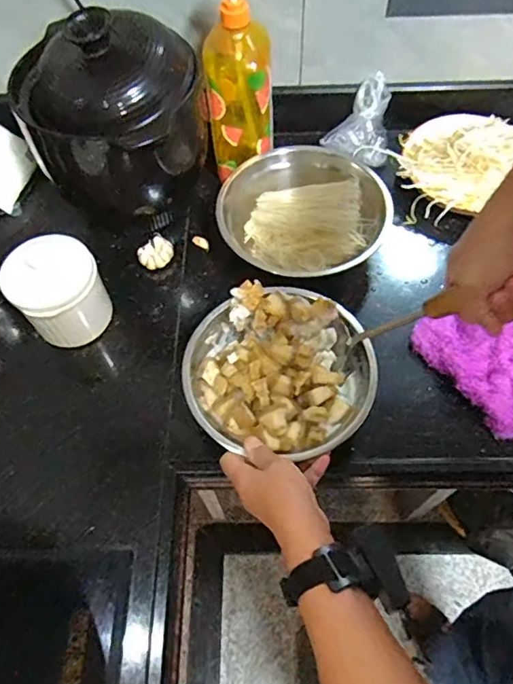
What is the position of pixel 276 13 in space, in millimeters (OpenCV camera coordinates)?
(27, -450, 709)

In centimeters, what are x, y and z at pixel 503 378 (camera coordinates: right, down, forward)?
(28.8, 4.3, 60.8)

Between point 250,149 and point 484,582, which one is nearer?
point 250,149

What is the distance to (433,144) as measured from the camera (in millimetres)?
757

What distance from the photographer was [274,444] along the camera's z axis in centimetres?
55.6

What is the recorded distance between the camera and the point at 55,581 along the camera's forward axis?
539mm

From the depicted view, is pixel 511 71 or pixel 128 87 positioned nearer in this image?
pixel 128 87

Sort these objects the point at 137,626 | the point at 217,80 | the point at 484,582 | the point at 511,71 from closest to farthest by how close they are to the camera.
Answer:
the point at 137,626 < the point at 217,80 < the point at 511,71 < the point at 484,582

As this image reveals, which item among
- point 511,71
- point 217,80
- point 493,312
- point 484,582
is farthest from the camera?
point 484,582

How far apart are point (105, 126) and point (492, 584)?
3.990ft

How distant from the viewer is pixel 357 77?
2.561 feet

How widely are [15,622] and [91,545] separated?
0.096 m

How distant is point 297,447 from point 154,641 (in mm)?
236

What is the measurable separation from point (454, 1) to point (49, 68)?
532 millimetres

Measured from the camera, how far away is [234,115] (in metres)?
0.720

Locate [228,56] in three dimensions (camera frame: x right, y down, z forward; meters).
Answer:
(-0.036, -0.373, 0.676)

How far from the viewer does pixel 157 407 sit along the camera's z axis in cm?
63.4

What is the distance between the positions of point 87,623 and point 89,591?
29mm

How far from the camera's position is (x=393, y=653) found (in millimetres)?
367

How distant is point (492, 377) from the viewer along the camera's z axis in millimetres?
607

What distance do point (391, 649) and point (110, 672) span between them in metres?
0.291

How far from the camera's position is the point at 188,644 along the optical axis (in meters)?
1.094

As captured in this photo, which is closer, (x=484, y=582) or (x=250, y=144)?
(x=250, y=144)
